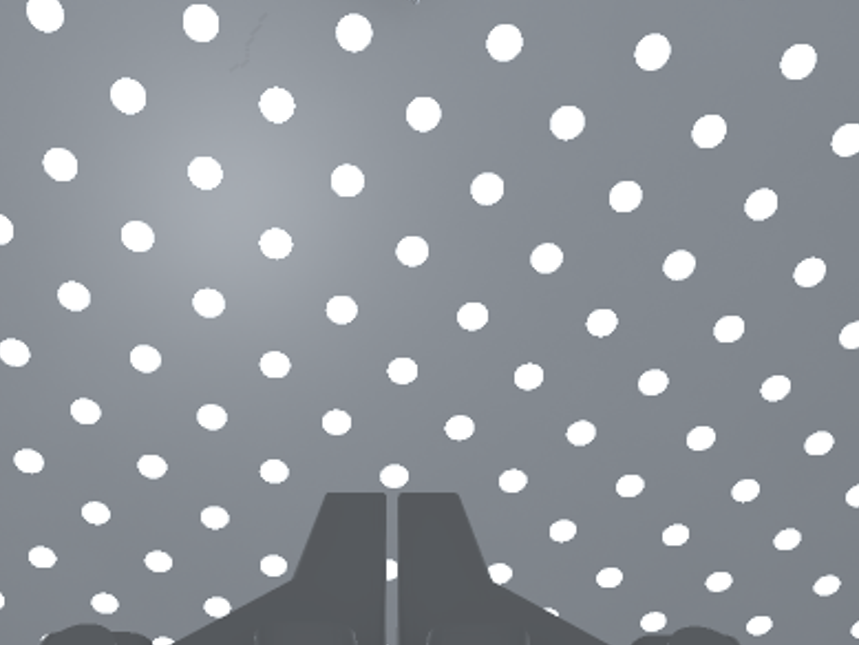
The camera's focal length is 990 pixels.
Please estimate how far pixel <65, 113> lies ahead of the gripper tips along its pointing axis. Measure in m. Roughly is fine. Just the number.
0.12
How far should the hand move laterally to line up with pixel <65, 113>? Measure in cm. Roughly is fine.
left 6
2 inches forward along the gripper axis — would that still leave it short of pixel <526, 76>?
Yes.
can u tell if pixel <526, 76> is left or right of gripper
right
